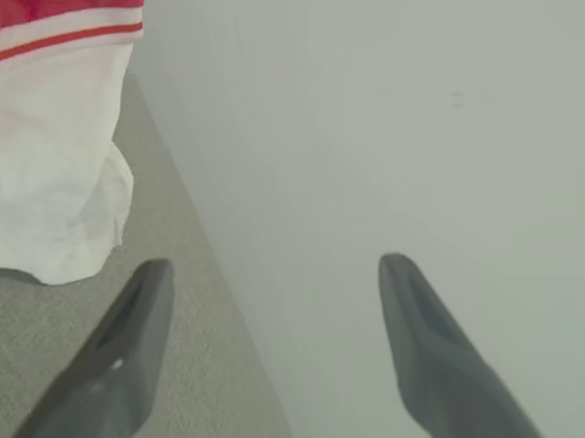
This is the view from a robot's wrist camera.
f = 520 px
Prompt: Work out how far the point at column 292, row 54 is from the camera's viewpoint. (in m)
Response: It's about 0.556 m away.

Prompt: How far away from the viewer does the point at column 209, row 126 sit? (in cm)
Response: About 59.5 cm.

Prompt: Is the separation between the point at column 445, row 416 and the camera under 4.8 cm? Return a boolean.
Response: False

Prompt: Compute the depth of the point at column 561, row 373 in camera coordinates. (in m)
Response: 0.684 m, roughly.

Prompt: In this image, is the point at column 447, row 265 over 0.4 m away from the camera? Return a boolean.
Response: True

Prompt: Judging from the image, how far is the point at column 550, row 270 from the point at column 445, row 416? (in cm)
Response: Somewhere around 63.0 cm.

